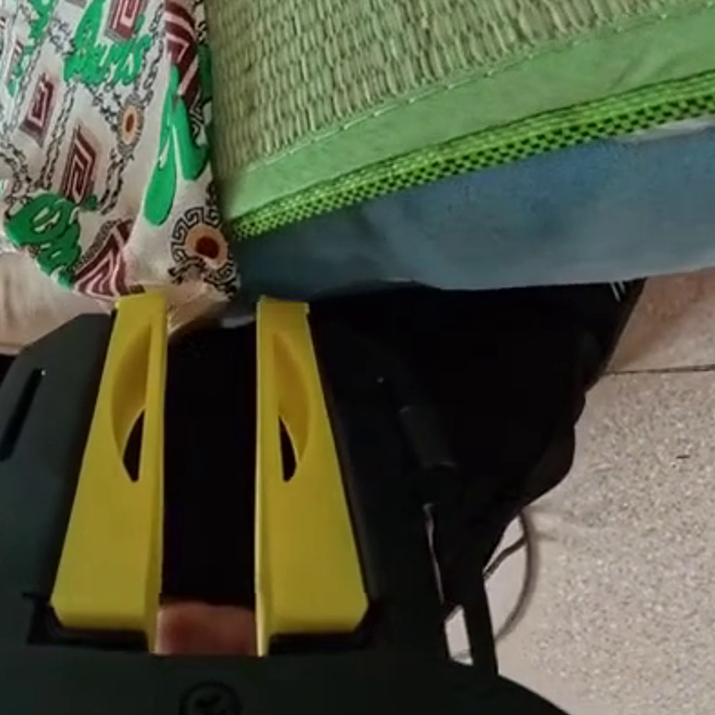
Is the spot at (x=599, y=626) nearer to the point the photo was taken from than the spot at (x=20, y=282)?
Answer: no
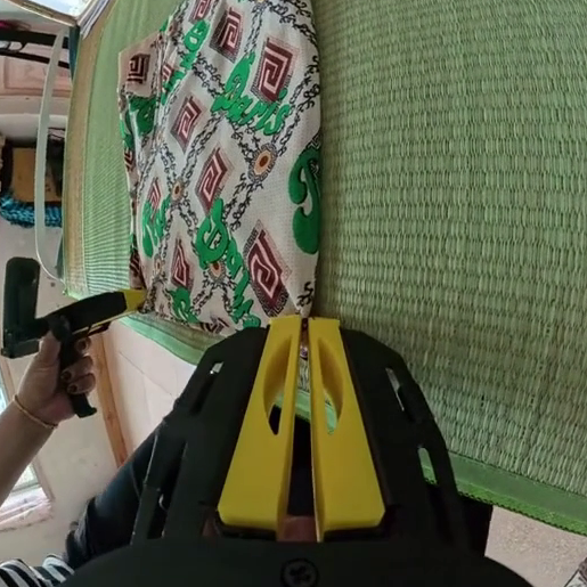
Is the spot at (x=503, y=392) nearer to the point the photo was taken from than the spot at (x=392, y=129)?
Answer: yes
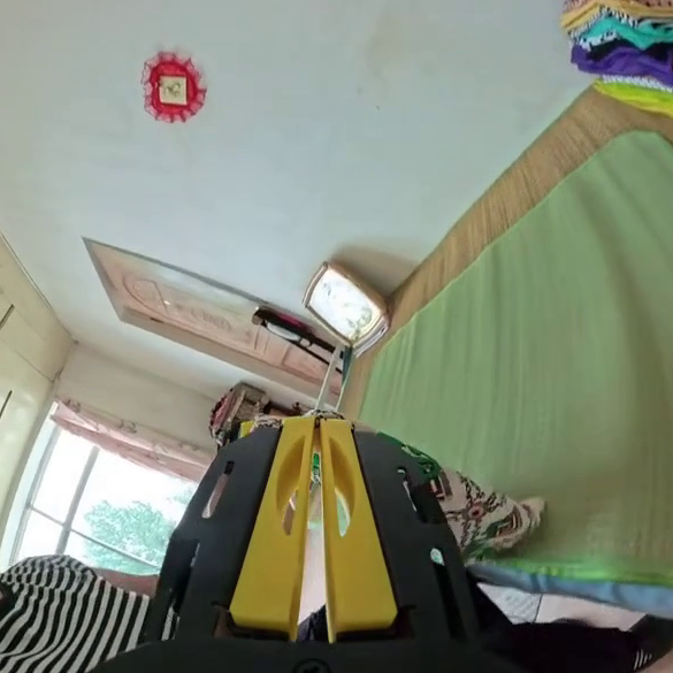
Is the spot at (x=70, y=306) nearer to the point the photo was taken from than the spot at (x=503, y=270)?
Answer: no
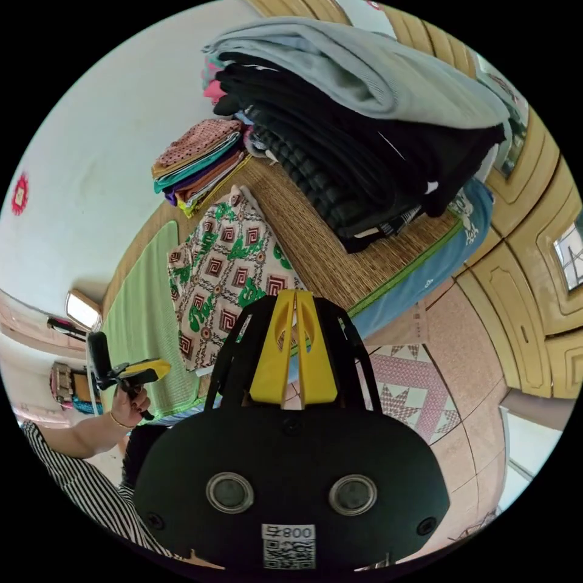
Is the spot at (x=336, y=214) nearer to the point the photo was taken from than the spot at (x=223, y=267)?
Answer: yes
